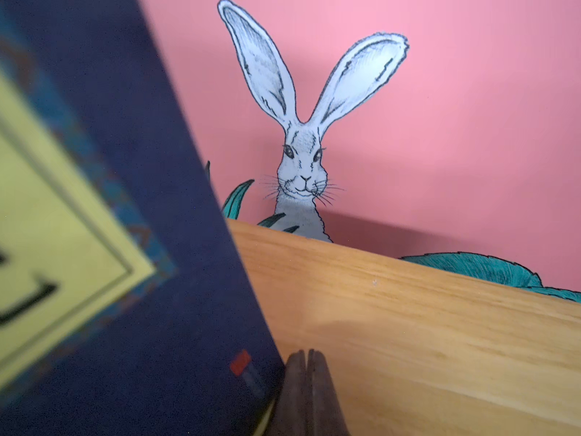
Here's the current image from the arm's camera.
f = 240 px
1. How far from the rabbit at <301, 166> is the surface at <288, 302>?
0.209 meters
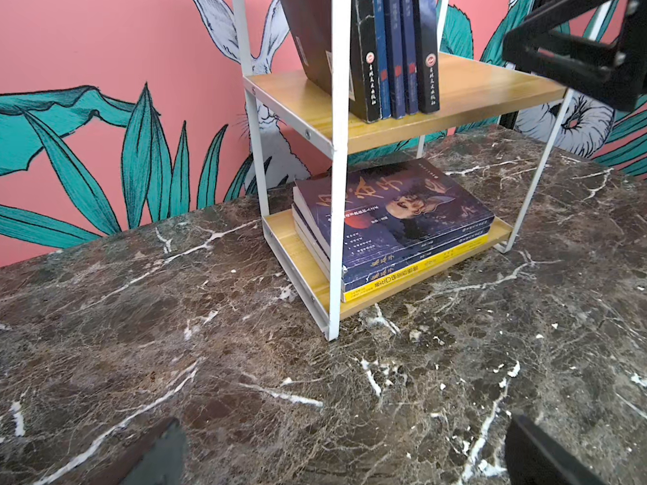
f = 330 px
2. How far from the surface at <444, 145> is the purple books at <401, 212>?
0.433 meters
